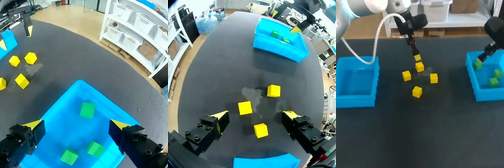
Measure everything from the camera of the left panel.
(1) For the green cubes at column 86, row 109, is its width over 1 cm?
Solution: yes
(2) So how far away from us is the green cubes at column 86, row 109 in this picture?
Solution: 19.6 cm
